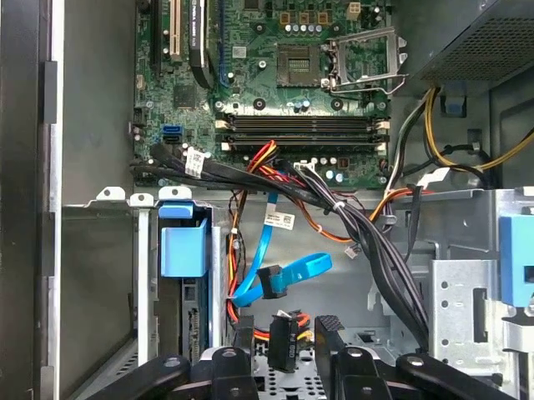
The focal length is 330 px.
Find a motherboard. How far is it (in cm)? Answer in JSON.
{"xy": [234, 75], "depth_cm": 31.5}
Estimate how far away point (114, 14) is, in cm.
26.9
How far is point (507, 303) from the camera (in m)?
0.17
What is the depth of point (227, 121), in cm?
30.2
